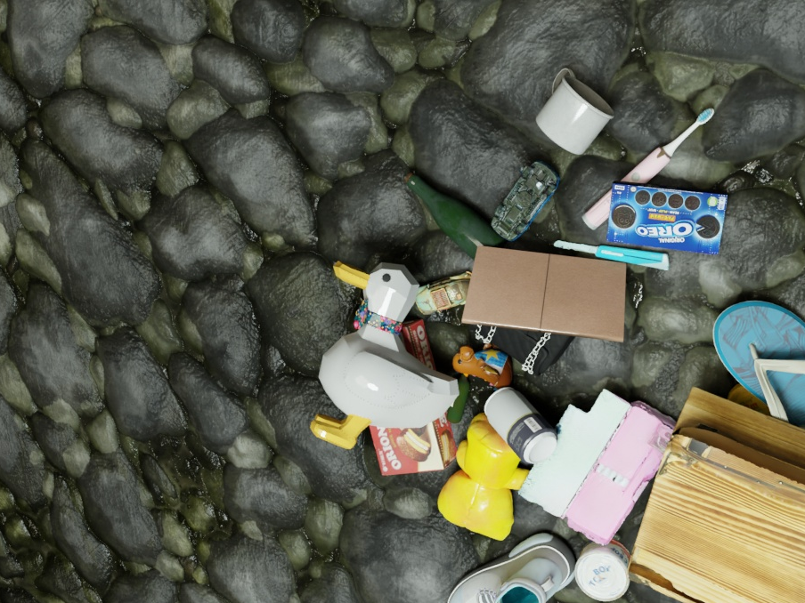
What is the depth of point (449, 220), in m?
1.162
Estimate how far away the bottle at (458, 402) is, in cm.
127.2
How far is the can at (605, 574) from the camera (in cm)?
124.7
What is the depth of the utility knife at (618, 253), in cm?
114.1
